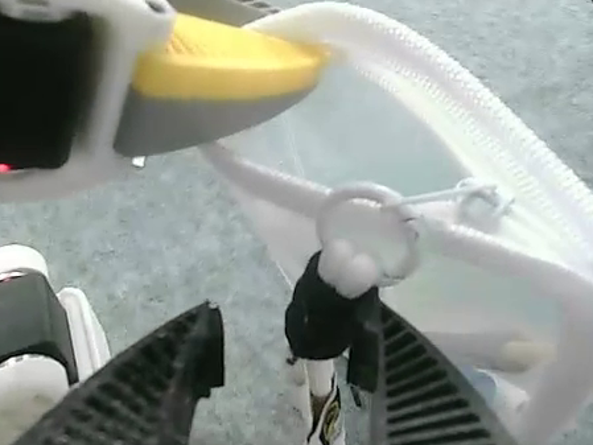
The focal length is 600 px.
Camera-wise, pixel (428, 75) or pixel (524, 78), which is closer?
The closer one is pixel (428, 75).
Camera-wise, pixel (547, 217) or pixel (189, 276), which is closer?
The closer one is pixel (547, 217).
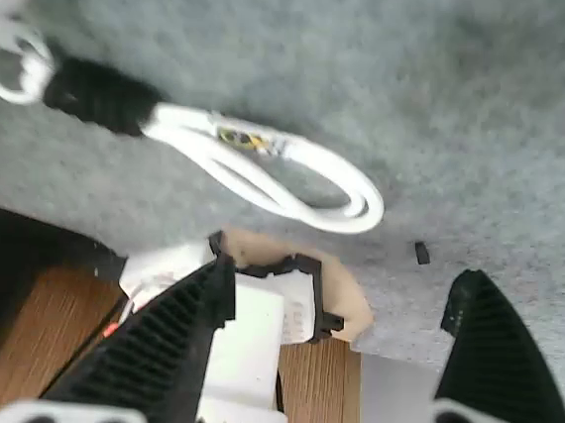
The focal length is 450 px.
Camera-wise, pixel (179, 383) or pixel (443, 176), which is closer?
The closer one is pixel (179, 383).
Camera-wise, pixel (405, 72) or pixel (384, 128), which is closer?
The closer one is pixel (405, 72).
